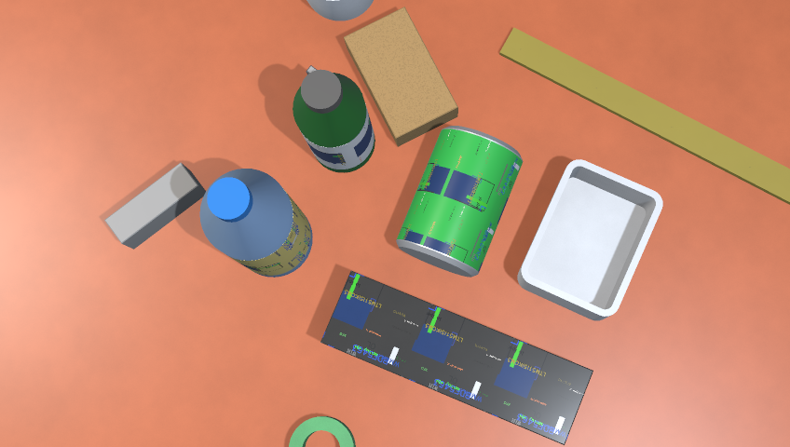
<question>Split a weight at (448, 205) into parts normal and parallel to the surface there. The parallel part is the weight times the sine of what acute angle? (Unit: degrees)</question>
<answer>8 deg.</answer>
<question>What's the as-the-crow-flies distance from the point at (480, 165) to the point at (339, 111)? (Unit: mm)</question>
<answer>132 mm.</answer>
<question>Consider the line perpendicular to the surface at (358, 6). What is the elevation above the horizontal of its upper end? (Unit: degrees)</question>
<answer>4 deg.</answer>
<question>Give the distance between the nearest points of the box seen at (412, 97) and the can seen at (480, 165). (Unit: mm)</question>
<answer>13 mm.</answer>
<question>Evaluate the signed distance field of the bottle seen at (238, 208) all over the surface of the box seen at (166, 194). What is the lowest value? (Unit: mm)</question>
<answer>39 mm.</answer>
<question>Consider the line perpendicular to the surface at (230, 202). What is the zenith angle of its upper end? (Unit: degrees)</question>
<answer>0 deg.</answer>
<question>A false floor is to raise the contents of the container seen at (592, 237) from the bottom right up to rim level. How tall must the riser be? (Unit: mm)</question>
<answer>48 mm.</answer>
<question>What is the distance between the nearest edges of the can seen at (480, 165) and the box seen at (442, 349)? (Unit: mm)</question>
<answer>34 mm.</answer>
